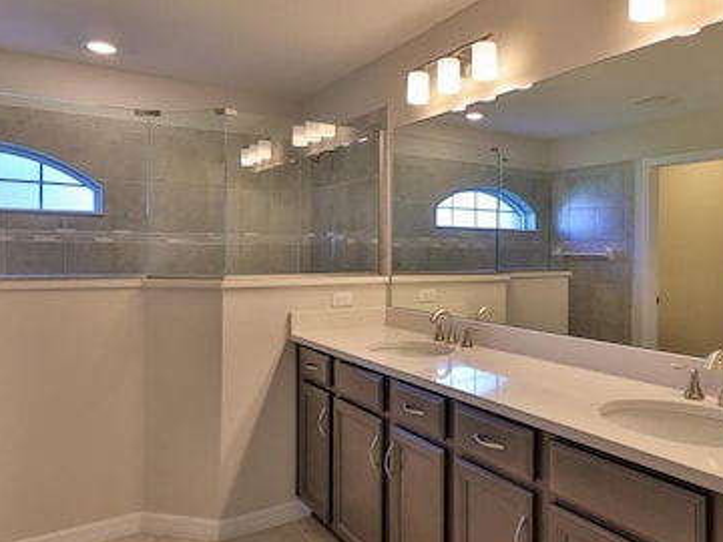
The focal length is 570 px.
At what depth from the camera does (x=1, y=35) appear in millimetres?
3205

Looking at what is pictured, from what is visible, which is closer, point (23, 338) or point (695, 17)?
point (695, 17)

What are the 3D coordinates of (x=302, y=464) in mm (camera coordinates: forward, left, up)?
(2940, 277, -958)

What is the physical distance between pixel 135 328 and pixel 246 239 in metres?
0.70

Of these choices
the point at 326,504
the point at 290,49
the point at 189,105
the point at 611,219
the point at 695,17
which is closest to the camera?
the point at 695,17

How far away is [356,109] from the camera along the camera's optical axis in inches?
142

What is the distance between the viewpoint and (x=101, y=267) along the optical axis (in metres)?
3.12

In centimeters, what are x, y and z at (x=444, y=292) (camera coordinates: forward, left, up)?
(293, -44, -11)

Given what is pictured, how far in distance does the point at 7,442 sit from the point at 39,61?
2.15 m

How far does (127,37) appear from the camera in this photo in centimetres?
315

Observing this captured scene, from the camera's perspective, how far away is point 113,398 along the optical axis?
9.55ft

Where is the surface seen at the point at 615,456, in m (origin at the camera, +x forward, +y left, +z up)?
(1.26, -0.58, -0.42)

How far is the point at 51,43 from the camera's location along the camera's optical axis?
330 centimetres

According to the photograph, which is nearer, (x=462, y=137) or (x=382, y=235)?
(x=462, y=137)

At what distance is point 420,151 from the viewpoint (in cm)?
304

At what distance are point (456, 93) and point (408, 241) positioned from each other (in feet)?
2.83

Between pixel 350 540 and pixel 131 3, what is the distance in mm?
2590

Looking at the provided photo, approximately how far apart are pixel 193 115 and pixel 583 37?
214 cm

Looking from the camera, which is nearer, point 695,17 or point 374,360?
point 695,17

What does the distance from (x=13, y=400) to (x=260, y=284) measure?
1.16 metres

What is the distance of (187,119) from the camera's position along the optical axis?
3287 millimetres

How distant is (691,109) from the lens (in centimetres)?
168

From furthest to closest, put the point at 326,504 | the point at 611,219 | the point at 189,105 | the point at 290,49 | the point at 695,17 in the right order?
the point at 189,105
the point at 290,49
the point at 326,504
the point at 611,219
the point at 695,17
